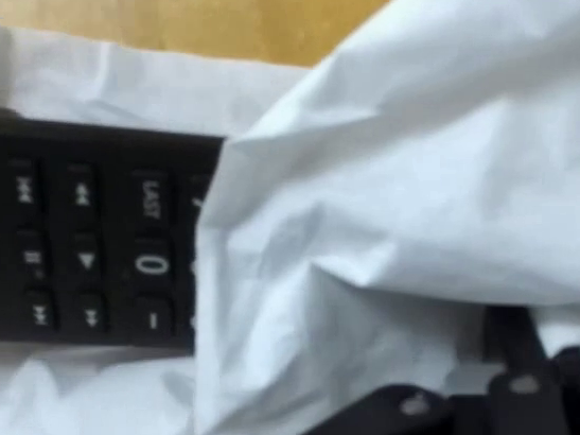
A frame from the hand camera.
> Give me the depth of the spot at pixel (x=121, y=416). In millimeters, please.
174 millimeters
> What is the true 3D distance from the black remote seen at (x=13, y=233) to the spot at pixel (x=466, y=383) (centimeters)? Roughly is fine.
9 centimeters
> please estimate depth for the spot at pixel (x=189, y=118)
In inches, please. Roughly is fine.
7 inches
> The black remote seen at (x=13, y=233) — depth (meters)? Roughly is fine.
0.16 meters
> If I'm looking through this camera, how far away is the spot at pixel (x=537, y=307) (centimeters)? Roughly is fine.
15 centimeters
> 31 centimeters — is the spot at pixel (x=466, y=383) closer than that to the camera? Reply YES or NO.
YES
